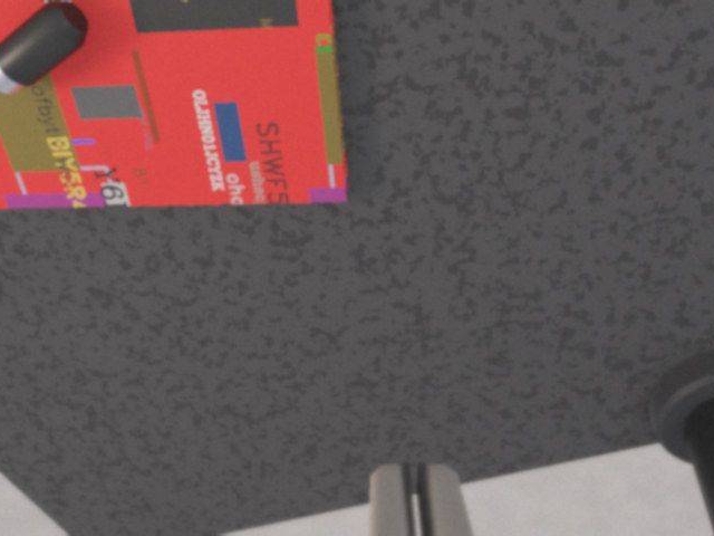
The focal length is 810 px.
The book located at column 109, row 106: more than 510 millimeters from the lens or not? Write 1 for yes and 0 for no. 0
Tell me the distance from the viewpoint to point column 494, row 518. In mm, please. 1814 millimeters
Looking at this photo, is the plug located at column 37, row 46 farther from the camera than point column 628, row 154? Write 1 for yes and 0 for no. 0
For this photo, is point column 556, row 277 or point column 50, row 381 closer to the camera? point column 556, row 277
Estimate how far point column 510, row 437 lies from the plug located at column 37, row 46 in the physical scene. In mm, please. 373 millimeters
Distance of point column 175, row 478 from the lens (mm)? 598 millimeters
